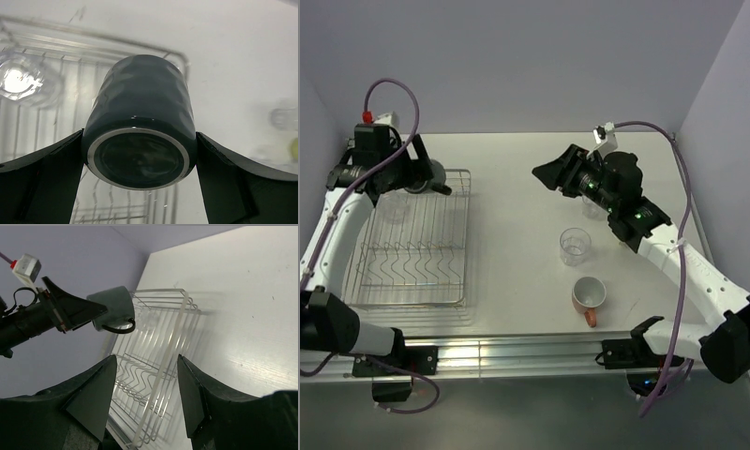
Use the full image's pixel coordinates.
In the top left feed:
Prompt: Which has the lower depth value, the spot at pixel (223, 64) or the black mug @ (140, 107)? Reply in plain English.
Response: In the comparison between the spot at pixel (223, 64) and the black mug @ (140, 107), the closer to the camera is the black mug @ (140, 107).

Prompt: Checking: how far is the spot at pixel (157, 95) from my camera right now? Reply in plain English.
Response: From the look of it, the spot at pixel (157, 95) is 4.7 inches from the camera.

Prompt: Camera-to-spot at pixel (146, 119) range? Reply in plain English.
Response: The camera is separated from the spot at pixel (146, 119) by 4.1 inches.

Prompt: Depth to the spot at pixel (28, 205), please. Reply in plain English.
Response: The spot at pixel (28, 205) sits 2.9 inches from the camera.

Prompt: depth from camera for the spot at pixel (51, 25)
Reply in plain English.
Response: From the viewpoint of this photo, the spot at pixel (51, 25) is 13.2 inches away.

Prompt: The black mug @ (140, 107) and the spot at pixel (266, 9): distance? Reply in plain English.
Response: Measured point to point, the black mug @ (140, 107) and the spot at pixel (266, 9) are 22.5 inches apart.

